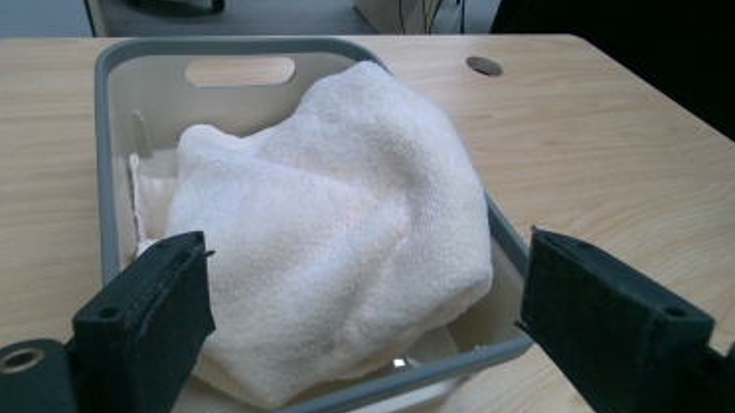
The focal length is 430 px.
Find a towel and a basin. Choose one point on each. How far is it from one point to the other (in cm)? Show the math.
Towel: pixel (348, 222), depth: about 20.6 cm
Basin: pixel (107, 143), depth: about 21.8 cm
Gap in the image plane: about 12.9 cm
Depth gap = 21.8 - 20.6 = 1.2 cm
Total distance = sqrt(gap in the image plane^2 + depth gap^2) = sqrt(12.9^2 + 1.2^2) = 13.0 cm
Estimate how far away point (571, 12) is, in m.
1.386
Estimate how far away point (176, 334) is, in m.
0.079
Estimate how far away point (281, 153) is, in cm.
25.5
